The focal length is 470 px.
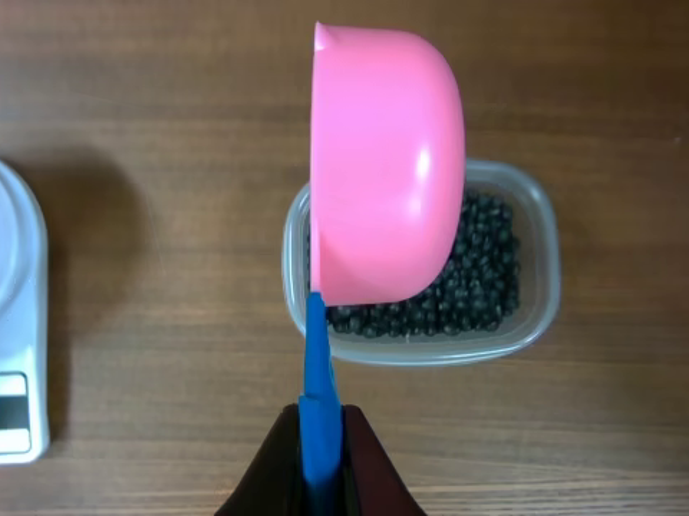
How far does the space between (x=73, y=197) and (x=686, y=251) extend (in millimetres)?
463

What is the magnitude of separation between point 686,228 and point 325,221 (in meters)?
0.367

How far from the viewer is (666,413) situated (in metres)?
0.352

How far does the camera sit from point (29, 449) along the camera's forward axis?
29.9 cm

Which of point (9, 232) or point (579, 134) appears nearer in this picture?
point (9, 232)

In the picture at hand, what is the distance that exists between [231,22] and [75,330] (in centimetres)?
25.8

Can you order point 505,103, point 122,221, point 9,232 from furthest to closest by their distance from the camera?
point 505,103 > point 122,221 > point 9,232

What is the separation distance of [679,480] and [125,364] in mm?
412

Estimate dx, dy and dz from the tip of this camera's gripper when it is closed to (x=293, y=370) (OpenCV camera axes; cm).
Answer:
(-3.3, 4.7, 24.0)

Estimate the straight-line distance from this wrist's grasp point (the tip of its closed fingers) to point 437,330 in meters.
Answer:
0.216

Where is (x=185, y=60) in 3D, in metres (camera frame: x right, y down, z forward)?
(-0.121, -0.150, 0.346)

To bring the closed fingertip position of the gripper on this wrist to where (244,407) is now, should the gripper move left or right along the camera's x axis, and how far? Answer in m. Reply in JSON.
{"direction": "left", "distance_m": 0.067}

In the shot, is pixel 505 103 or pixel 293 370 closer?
pixel 293 370

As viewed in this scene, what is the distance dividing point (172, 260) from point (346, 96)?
257 mm

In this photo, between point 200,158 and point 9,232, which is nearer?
point 9,232

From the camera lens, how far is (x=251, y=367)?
13.07 inches

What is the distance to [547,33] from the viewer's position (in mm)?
370

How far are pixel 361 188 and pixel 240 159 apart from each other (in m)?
0.251

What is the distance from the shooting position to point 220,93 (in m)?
0.346

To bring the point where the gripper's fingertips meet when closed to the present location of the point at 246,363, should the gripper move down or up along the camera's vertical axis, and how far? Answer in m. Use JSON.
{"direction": "down", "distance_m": 0.041}

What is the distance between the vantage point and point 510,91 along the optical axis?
364 mm

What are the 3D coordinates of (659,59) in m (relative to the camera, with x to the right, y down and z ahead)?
(0.248, -0.157, 0.375)

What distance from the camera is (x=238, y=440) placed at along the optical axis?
327 millimetres

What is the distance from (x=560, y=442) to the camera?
345 millimetres

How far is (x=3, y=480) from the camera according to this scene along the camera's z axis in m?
0.313

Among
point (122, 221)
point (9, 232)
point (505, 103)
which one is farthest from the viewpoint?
point (505, 103)

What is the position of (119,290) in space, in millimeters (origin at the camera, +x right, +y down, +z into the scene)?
(-163, 23, 329)
